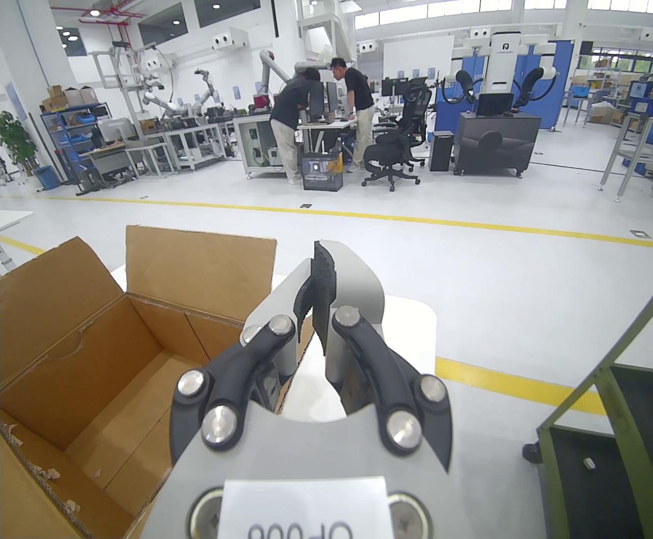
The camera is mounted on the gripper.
What distance separates the box at (101, 327) from the camera? Reply in plain English. Around 396 mm.
How far into the scene is the spot at pixel (197, 203), counting from the camera? Reply in plain English. 3059 mm, roughly.
Say the depth of the spot at pixel (243, 277). Reply in plain English. 326 mm from the camera.
What depth does the camera see the spot at pixel (112, 386) at? Reply in plain English. The spot at pixel (112, 386) sits about 422 mm away.
the depth at the spot at pixel (427, 303)? Reply in plain English. Maybe 1326 mm.
For this image, determine the depth of the spot at pixel (185, 317). Reply in plain English. I'd say 372 mm.
